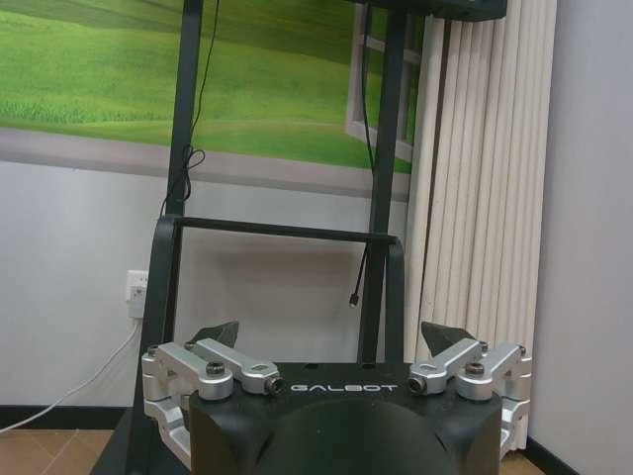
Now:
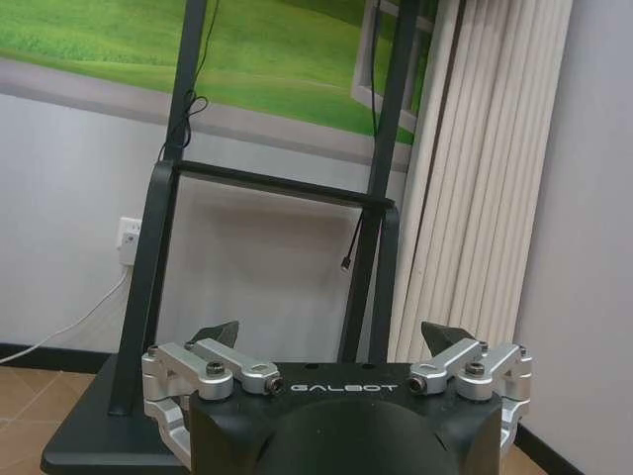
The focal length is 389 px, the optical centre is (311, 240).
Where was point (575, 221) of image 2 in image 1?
[582, 239]
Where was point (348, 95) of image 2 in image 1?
[342, 131]
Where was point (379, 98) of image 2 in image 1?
[373, 131]
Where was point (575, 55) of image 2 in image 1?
[563, 75]
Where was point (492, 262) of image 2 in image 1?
[502, 286]
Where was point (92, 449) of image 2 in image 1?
out of view
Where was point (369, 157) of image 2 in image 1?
[368, 190]
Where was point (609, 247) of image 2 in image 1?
[620, 266]
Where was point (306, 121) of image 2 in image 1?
[303, 160]
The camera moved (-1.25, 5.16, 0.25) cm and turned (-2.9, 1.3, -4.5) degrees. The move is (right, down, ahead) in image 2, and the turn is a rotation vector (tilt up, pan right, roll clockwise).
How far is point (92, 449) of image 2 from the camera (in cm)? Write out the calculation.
Match in image 1: out of view, so can't triangulate
Depth by eye ~ 63.5 cm
